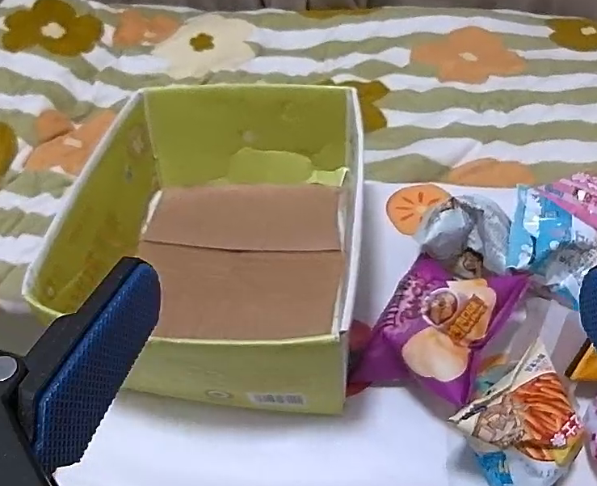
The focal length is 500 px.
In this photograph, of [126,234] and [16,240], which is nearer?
[126,234]

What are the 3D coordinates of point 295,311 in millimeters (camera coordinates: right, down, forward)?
(-4, 68, 487)

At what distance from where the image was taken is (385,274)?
529 millimetres

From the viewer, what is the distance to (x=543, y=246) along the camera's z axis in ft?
1.412

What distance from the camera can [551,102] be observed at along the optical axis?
0.993 metres

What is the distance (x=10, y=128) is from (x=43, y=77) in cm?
17.7

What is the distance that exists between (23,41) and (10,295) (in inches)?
29.98

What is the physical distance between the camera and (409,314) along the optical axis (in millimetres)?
404

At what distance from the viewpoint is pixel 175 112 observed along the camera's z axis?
1.827ft

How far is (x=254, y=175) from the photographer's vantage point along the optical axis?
0.590 m

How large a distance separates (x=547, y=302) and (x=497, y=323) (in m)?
0.093

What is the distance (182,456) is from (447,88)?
0.987 meters

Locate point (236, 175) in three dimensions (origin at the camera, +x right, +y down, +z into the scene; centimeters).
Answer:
(-7.6, -8.0, 59.5)

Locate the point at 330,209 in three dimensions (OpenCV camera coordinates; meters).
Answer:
(0.036, -0.038, 0.552)

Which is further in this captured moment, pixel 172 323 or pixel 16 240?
pixel 16 240

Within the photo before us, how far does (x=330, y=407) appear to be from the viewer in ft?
1.344

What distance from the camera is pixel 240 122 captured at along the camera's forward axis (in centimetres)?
55.9

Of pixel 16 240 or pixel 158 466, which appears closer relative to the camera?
pixel 158 466

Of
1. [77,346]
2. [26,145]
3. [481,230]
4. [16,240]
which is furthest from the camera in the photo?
[26,145]

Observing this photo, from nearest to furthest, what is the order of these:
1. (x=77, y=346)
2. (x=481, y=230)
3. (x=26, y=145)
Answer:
1. (x=77, y=346)
2. (x=481, y=230)
3. (x=26, y=145)

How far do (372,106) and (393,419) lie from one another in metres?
0.797

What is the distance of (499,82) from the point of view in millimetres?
1075

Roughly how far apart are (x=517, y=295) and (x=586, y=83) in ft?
2.927
